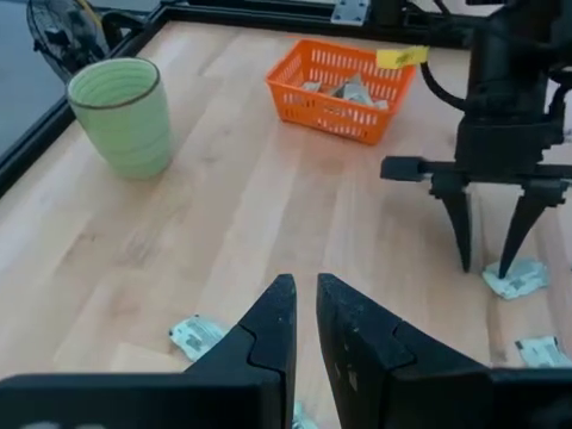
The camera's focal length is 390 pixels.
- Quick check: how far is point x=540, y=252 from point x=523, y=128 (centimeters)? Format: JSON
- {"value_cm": 13.3}
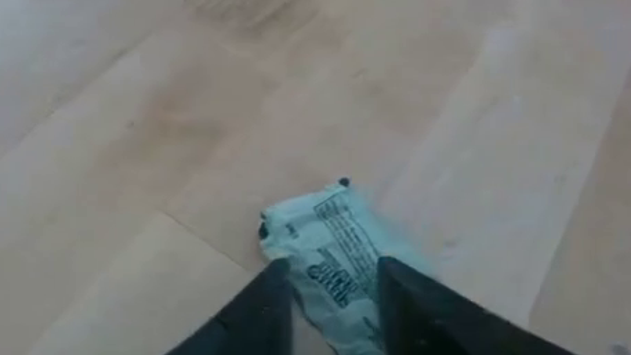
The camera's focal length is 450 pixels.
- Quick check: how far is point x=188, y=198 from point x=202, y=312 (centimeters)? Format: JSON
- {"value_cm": 3.1}
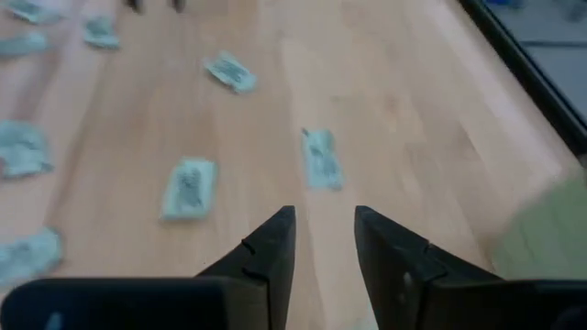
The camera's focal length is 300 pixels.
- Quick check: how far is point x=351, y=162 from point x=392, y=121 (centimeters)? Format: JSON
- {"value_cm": 7.5}
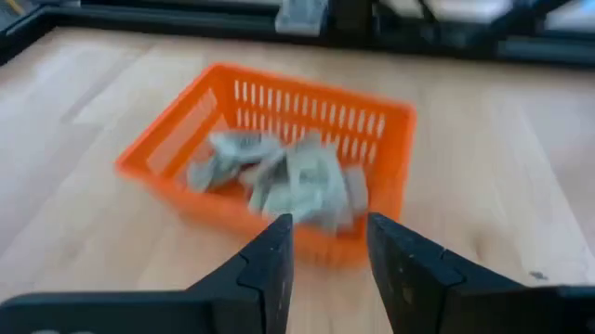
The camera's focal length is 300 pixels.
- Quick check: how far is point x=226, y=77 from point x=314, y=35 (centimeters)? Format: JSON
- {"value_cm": 15.6}
